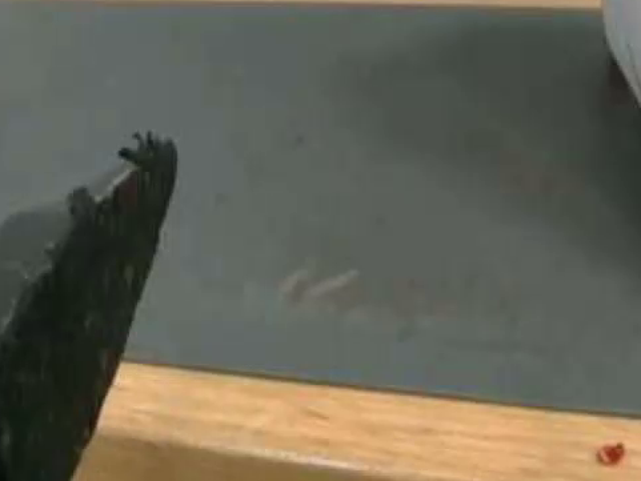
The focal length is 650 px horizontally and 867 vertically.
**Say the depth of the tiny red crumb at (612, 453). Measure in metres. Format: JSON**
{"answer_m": 0.200}

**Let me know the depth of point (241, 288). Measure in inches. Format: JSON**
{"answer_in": 10.6}

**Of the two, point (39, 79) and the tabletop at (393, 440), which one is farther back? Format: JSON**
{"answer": "point (39, 79)"}

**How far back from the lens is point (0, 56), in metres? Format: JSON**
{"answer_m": 0.519}

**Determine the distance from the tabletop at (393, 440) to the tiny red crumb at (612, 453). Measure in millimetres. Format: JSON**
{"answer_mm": 69}

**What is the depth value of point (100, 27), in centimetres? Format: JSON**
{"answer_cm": 56.1}

